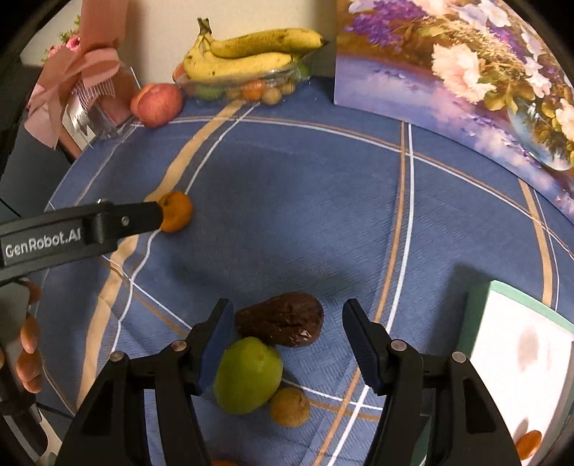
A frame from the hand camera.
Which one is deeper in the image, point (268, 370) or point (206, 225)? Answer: Point (206, 225)
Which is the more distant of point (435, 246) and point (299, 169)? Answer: Point (299, 169)
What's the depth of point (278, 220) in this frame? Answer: About 16.5 cm
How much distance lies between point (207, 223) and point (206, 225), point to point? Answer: About 0.2 cm
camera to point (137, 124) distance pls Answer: About 28.8 cm
